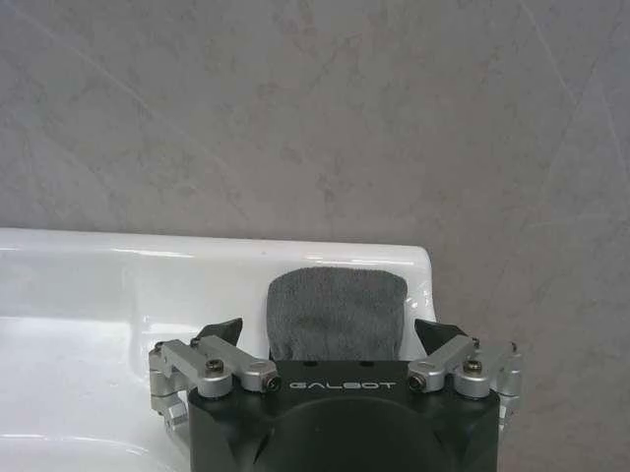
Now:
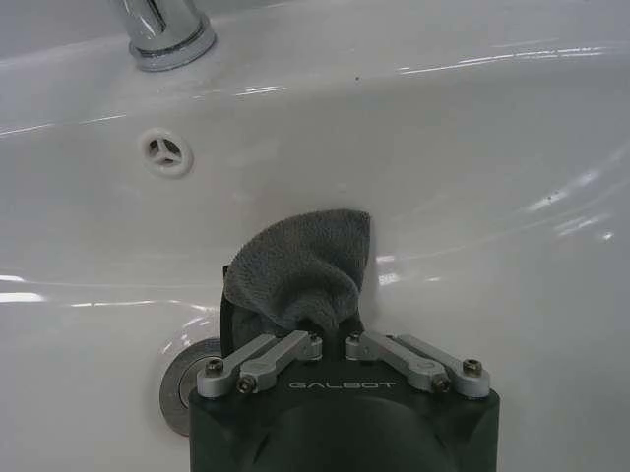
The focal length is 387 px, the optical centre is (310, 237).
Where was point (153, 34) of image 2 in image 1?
out of view
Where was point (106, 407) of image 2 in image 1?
out of view
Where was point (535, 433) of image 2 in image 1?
out of view
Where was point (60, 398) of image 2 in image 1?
out of view
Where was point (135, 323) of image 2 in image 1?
out of view
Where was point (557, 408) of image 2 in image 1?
out of view
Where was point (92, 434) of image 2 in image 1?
out of view
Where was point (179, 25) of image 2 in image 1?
out of view
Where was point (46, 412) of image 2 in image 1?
out of view
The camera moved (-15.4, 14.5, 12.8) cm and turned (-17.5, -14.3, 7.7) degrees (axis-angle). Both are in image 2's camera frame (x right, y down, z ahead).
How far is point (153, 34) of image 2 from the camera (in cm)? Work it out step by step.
Match in image 1: out of view, so can't triangulate
Depth by eye ≈ 21.3 cm
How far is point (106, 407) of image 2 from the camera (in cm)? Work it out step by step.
Match in image 1: out of view, so can't triangulate
Depth by eye ≈ 26.8 cm
